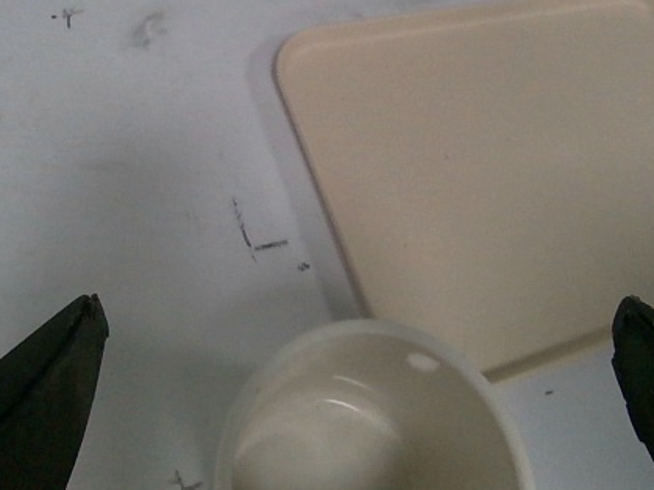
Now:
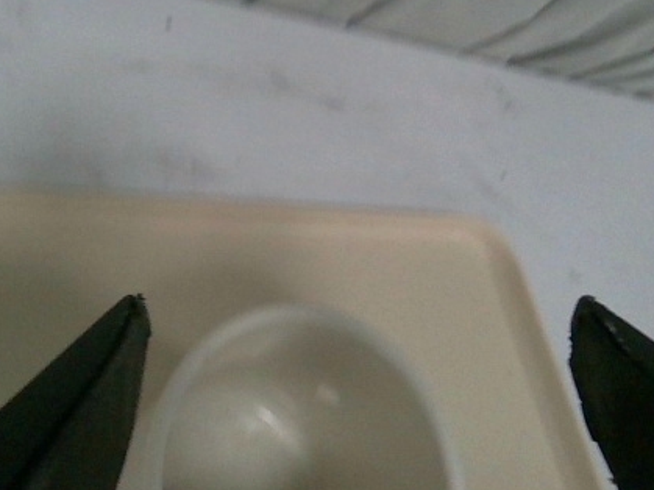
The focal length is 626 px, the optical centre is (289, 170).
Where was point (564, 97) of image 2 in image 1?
out of view
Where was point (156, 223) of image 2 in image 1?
[409, 35]
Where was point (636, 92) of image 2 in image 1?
out of view
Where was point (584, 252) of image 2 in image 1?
out of view
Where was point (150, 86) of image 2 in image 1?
out of view
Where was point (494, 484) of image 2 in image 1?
out of view
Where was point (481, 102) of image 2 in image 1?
out of view
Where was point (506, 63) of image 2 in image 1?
out of view
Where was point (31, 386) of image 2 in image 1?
on the gripper
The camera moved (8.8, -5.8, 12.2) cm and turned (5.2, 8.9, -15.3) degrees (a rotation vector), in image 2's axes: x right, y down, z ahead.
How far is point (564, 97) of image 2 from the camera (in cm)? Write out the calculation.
Same point in image 1: out of view, so can't triangulate
Depth by eye: about 49.4 cm
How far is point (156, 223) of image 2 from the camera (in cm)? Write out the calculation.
Same point in image 1: (409, 35)
Lens distortion: small
Without the rotation = (409, 35) rotated by (-5.2, -8.9, 15.3) degrees = (333, 117)
Shift in x = 333 - 156 = 177 px
Pixels from centre = 333 - 289 = 44 px
Depth = (focal length * move right - pixels from centre * move ahead) / shift = (626 * 8.8 - 44 * 12.2) / 177 = (5508.8 - 536.8) / 177 = 4972 / 177 = 28.1 cm
